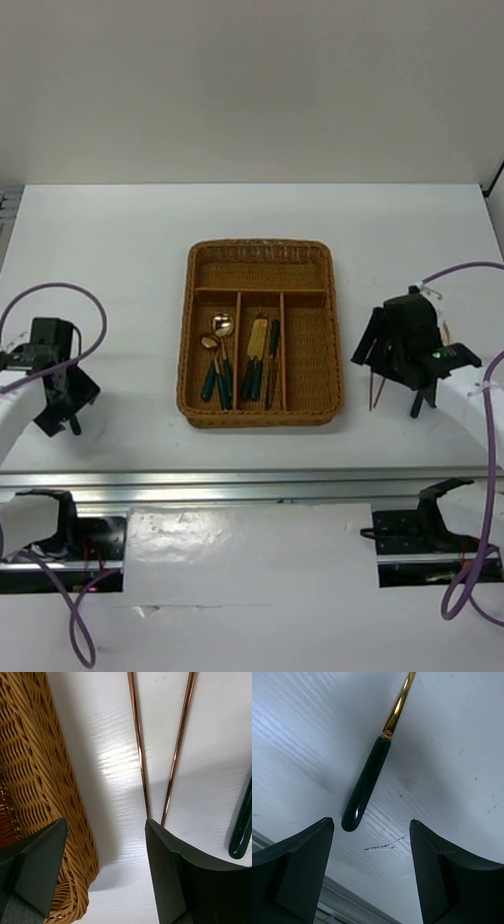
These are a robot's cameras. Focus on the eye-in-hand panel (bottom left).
The green handle at (247, 813) lies roughly 13 cm from the fingertips.
